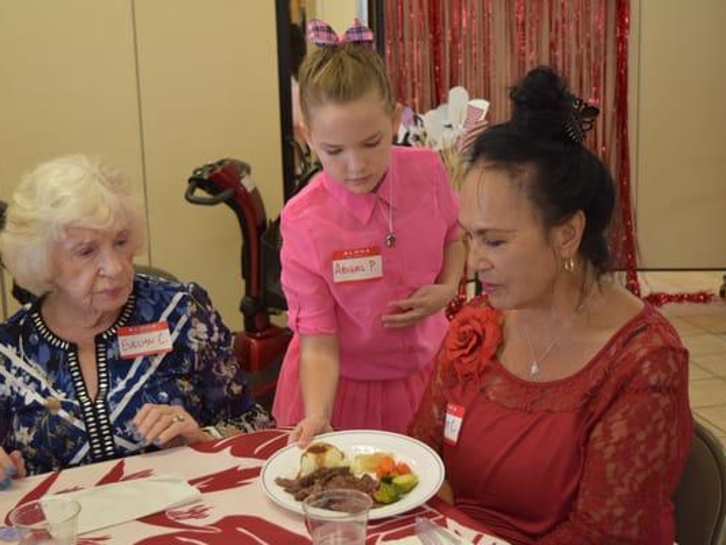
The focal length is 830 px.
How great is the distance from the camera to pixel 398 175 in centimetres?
209

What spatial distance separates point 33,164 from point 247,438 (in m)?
2.96

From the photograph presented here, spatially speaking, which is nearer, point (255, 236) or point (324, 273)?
point (324, 273)

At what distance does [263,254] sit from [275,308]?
0.28 metres

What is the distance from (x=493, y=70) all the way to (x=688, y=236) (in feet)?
6.87

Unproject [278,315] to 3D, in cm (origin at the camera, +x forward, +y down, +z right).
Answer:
(436, 23, -44)

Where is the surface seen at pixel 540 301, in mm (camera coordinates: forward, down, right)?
(1621, 57, 347)

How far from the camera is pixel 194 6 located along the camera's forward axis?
4168mm

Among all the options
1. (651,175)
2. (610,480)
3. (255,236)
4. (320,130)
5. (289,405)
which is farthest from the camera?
(651,175)

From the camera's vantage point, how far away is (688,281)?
22.1ft

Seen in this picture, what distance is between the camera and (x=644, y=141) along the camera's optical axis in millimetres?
6562

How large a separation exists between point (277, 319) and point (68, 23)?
1858mm

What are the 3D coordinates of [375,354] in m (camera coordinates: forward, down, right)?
(2.11, 0.21, 0.03)

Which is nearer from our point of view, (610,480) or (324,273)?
(610,480)

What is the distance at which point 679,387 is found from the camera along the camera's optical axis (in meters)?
1.39

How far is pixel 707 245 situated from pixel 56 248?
5967mm

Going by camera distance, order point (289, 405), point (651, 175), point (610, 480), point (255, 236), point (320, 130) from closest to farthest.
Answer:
point (610, 480) → point (320, 130) → point (289, 405) → point (255, 236) → point (651, 175)

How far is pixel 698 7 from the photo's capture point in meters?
6.31

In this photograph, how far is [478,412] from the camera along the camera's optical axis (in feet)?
5.29

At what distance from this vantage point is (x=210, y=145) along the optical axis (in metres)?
4.35

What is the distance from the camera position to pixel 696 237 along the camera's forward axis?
263 inches

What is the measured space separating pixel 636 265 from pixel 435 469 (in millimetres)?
5669

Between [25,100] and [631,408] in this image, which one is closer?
[631,408]
